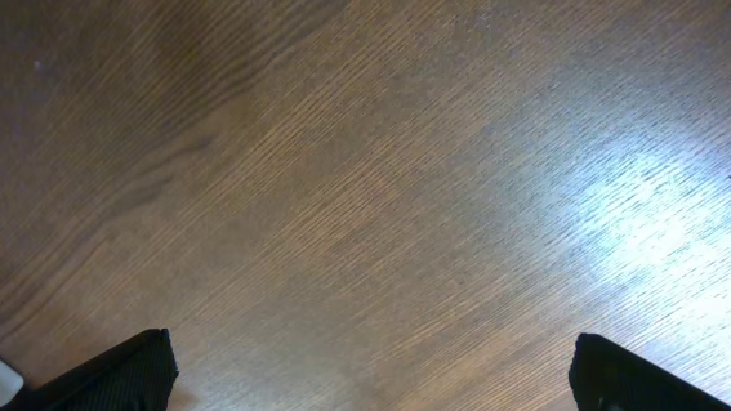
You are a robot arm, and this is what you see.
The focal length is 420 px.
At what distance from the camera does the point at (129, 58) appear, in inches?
approximately 9.4 in
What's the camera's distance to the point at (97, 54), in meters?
approximately 0.240 m
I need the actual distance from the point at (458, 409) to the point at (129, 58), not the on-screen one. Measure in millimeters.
approximately 316 mm
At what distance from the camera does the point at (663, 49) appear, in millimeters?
approximately 220 mm
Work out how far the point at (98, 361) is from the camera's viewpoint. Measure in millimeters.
approximately 75 mm
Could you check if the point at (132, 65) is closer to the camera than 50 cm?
yes
